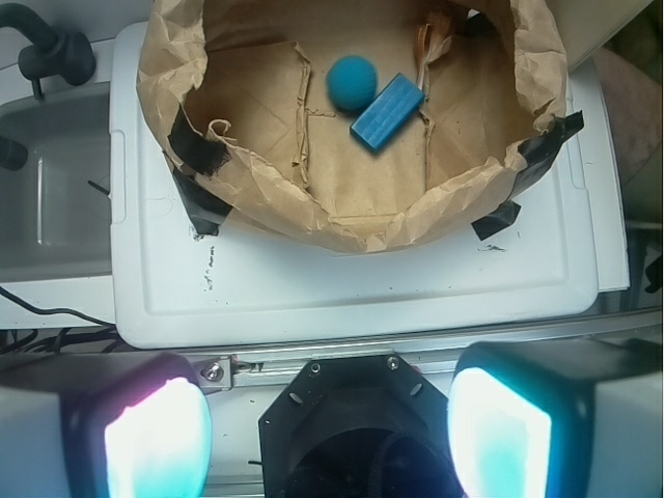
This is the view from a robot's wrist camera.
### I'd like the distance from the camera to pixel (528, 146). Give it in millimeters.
162 mm

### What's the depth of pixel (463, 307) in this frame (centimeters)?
27.5 cm

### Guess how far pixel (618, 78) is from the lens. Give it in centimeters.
35.9 cm

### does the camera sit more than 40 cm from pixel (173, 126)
No

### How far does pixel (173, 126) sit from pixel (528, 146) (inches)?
6.8 in

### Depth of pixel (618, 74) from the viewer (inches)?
14.1 in

